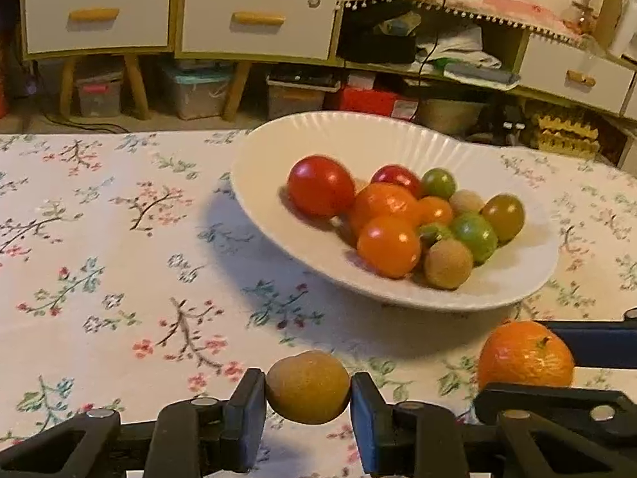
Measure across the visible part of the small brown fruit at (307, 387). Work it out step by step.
Real size ≈ 2.3 cm
Edge pixels: (307, 351), (307, 424)
Size in pixels = 424 - 351 = 73 px
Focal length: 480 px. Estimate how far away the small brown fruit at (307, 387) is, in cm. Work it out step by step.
Depth = focal length * real size / size in pixels = 480 * 2.3 / 73 = 15.1 cm
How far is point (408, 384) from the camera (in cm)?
22.3
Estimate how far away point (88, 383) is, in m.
0.20
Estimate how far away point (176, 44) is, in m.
1.00
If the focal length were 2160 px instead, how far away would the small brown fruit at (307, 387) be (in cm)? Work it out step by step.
Depth = focal length * real size / size in pixels = 2160 * 2.3 / 73 = 68.1 cm
